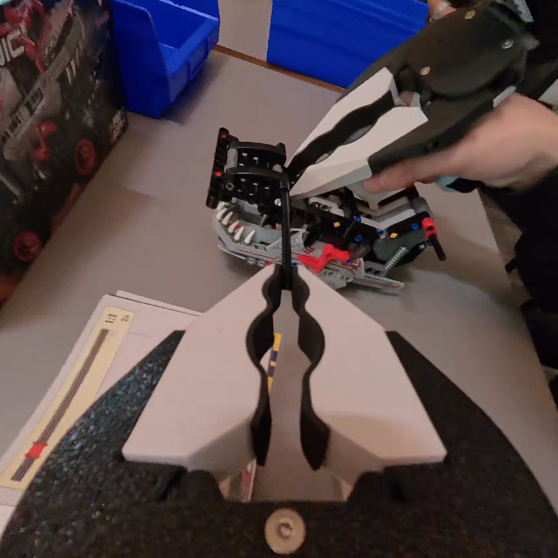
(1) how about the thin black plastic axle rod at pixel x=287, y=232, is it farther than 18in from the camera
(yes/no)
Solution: No.
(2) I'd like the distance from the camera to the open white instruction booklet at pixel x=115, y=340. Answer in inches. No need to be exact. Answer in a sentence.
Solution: The open white instruction booklet at pixel x=115, y=340 is at a depth of 9in.
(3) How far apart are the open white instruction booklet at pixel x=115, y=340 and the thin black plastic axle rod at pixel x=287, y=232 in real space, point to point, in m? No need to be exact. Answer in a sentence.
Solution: Measured in 3D, the distance from the open white instruction booklet at pixel x=115, y=340 to the thin black plastic axle rod at pixel x=287, y=232 is 0.14m.
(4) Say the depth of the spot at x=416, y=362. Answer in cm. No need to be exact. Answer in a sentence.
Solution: From the viewpoint of this photo, the spot at x=416, y=362 is 8cm away.
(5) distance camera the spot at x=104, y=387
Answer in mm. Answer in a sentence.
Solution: Along the camera's viewing axis, the spot at x=104, y=387 is 204mm out.
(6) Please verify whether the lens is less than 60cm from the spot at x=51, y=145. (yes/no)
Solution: Yes.
